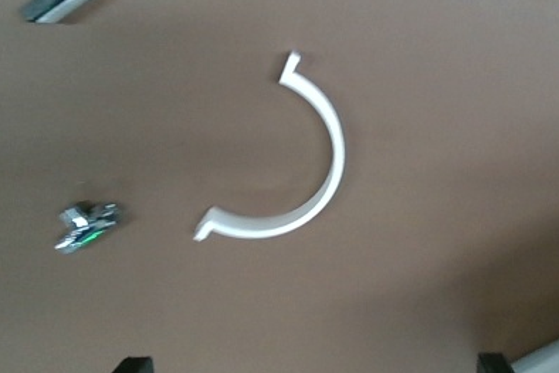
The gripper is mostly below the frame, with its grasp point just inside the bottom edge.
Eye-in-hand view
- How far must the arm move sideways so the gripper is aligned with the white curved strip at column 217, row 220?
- Left by 11.7 centimeters
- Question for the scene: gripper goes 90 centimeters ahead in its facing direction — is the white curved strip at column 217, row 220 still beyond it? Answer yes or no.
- No
